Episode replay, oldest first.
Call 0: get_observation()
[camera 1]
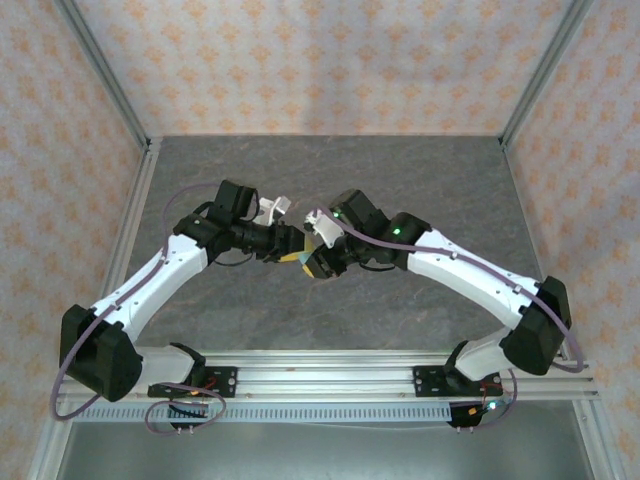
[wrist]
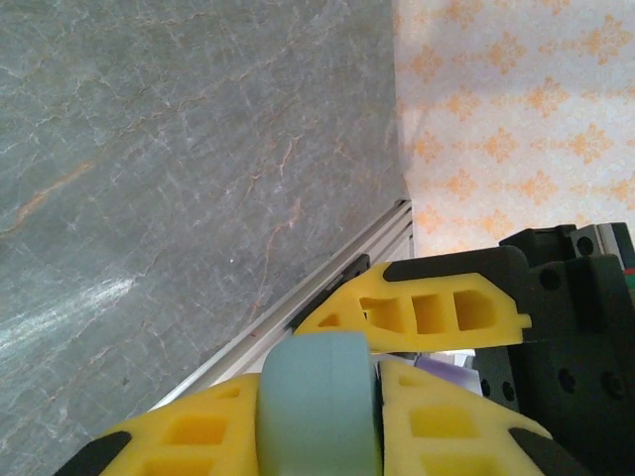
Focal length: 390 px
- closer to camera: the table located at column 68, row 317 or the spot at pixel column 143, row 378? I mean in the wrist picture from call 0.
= table located at column 68, row 317
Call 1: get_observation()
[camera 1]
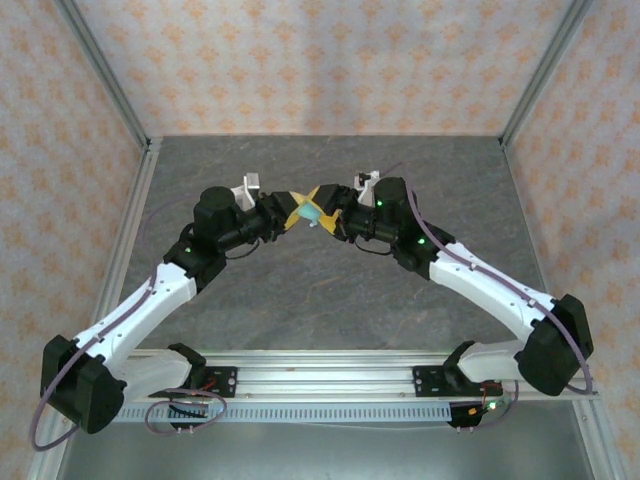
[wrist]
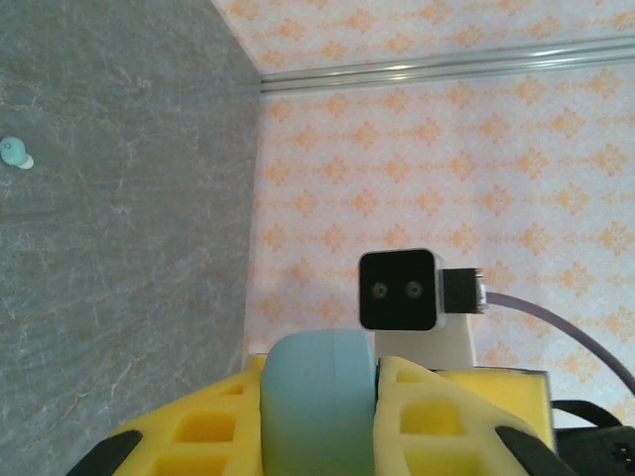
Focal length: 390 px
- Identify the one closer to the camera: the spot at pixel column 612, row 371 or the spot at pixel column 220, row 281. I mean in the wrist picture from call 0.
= spot at pixel column 612, row 371
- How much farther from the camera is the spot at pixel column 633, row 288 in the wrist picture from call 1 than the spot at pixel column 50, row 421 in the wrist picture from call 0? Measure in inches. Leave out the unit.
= 16.2
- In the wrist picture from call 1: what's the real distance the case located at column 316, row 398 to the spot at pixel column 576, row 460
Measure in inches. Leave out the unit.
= 7.5
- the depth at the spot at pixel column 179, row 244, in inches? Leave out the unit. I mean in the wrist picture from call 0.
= 12.3
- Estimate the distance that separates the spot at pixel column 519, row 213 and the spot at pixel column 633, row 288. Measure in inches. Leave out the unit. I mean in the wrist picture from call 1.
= 8.6
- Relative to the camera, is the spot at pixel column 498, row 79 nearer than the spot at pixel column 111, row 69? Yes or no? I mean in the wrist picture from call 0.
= No
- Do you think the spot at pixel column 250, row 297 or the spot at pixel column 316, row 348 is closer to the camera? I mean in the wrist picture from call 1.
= spot at pixel column 316, row 348
